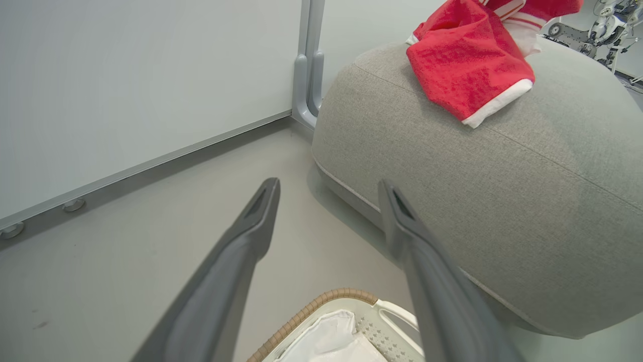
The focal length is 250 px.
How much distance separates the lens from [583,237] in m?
0.270

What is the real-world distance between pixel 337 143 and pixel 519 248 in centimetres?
31.0

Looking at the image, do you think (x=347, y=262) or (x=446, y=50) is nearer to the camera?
(x=446, y=50)

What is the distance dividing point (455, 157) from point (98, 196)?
2.255ft

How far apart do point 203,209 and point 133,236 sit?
13.3 centimetres

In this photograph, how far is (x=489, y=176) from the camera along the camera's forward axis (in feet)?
1.022

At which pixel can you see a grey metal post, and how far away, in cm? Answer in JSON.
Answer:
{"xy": [309, 65], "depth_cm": 68.9}

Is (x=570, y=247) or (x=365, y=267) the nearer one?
(x=570, y=247)

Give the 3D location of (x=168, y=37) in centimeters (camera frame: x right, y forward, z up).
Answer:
(-26.1, 40.7, 23.2)

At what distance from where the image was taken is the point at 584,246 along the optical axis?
271mm

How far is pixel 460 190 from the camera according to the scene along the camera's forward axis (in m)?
0.336

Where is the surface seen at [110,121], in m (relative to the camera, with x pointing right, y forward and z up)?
(-0.367, 0.413, 0.090)

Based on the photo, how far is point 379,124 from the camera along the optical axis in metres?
0.382

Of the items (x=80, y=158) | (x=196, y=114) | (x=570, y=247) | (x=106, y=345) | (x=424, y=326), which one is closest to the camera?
(x=424, y=326)

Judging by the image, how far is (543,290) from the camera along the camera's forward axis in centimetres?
31.4

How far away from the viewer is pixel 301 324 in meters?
0.289

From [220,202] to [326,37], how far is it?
0.526 m

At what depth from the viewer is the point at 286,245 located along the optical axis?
50.1cm
